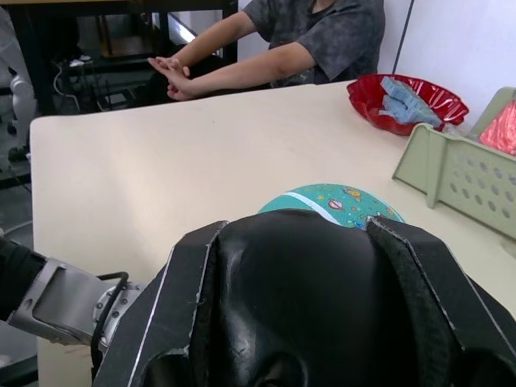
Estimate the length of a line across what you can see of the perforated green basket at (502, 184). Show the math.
True size ≈ 9.9 cm
Edges: (486, 223), (514, 158)
Apparent size = √((514 - 486)² + (223 - 158)²) = 71 px
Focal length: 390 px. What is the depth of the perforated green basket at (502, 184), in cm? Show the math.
Distance = focal length · true size / apparent size = 390 · 9.9 / 71 = 54.4 cm
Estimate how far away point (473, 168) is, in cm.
53.1
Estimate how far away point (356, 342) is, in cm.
6.6
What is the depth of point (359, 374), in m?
0.06
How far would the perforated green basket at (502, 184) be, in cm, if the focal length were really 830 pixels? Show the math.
Distance = focal length · true size / apparent size = 830 · 9.9 / 71 = 115.7 cm
